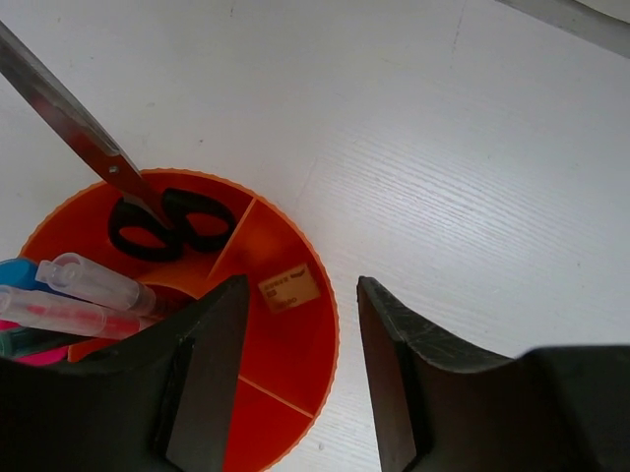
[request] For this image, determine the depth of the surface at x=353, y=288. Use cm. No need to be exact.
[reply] 26 cm
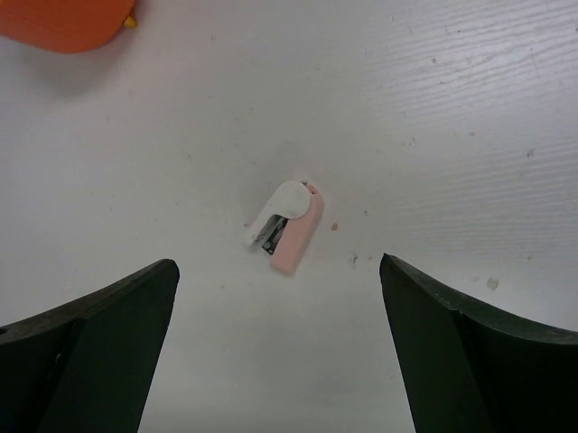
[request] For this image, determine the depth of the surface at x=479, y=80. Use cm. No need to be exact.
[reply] 22 cm
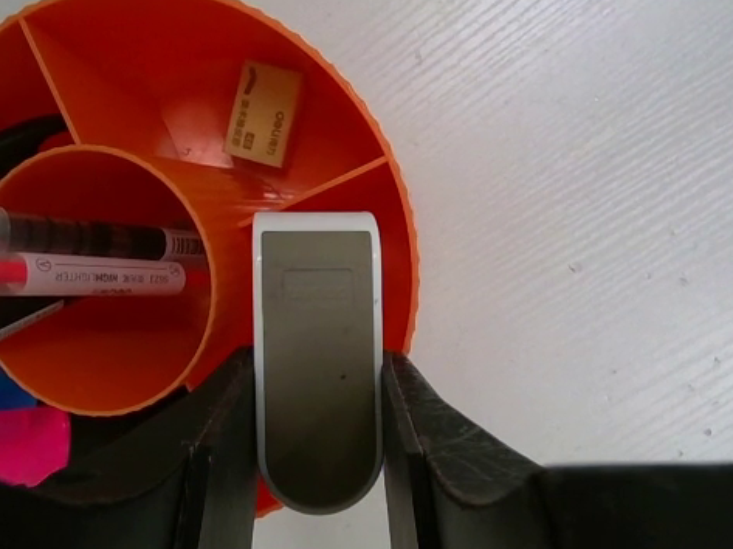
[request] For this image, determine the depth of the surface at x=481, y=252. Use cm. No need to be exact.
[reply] 24 cm
